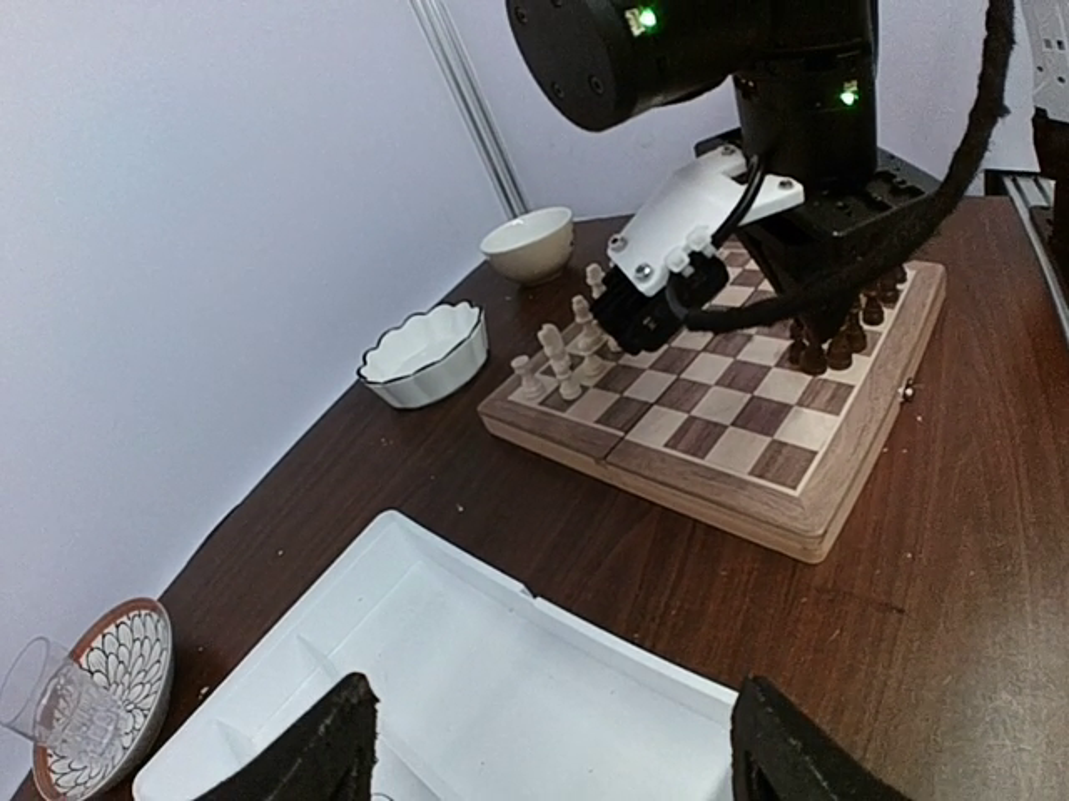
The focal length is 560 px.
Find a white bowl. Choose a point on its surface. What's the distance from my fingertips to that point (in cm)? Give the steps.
Where the fingertips would meet: pixel (556, 708), depth ≈ 9.3 cm
White bowl: pixel (421, 374), depth ≈ 49.5 cm
Ahead = object depth − fingertip depth = 49.5 − 9.3 = 40.2 cm
Right of the fingertips ≈ -11.7 cm
Down from the fingertips ≈ -9.1 cm
Straight-line distance = √(ahead² + right² + down²) = √(40.2² + (-11.7)² + (-9.1)²) = 42.8 cm
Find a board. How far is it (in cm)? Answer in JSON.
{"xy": [707, 426], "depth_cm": 33.5}
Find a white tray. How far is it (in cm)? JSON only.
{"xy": [510, 700], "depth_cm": 26.4}
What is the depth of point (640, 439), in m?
0.348
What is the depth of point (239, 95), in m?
0.511
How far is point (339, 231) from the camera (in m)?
0.643
